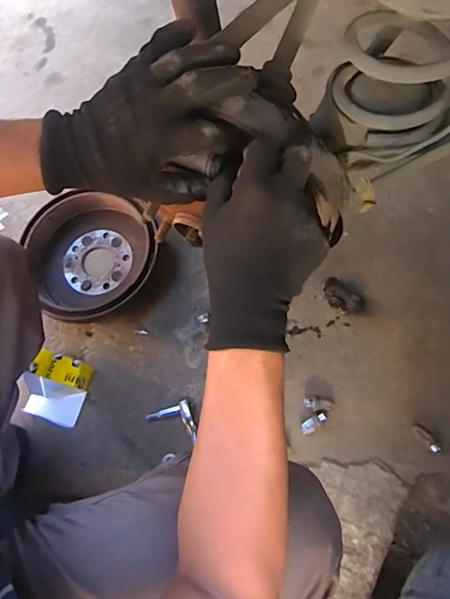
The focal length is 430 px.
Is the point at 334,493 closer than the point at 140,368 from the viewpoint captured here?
Yes

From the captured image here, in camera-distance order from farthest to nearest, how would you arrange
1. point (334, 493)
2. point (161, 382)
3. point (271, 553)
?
point (161, 382) > point (334, 493) > point (271, 553)

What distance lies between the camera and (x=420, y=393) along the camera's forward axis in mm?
728

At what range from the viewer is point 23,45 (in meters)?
1.073

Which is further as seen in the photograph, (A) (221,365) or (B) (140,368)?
(B) (140,368)

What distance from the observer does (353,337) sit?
2.485 feet

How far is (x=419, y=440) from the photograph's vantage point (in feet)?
2.309

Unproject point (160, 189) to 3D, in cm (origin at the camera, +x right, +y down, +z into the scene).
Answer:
(-5.6, -9.5, 37.2)

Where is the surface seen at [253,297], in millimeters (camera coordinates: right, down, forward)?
(21, -1, 324)

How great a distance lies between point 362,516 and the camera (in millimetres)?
682

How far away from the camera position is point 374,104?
485 millimetres

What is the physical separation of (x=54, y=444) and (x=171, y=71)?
2.141 feet

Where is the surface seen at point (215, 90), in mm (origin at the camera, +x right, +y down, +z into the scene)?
(-7, -155, 320)

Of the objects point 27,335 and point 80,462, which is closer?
point 27,335

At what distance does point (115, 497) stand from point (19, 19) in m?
1.199

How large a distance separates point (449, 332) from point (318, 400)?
26.9cm

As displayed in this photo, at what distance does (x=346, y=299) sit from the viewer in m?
0.760

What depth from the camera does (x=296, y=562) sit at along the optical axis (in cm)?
39.3

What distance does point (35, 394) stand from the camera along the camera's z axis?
30.60 inches

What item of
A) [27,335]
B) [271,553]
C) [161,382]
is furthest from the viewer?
[161,382]

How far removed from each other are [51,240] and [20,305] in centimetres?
32.8

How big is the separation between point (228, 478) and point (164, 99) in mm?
284

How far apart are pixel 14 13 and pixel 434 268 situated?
119.3 centimetres
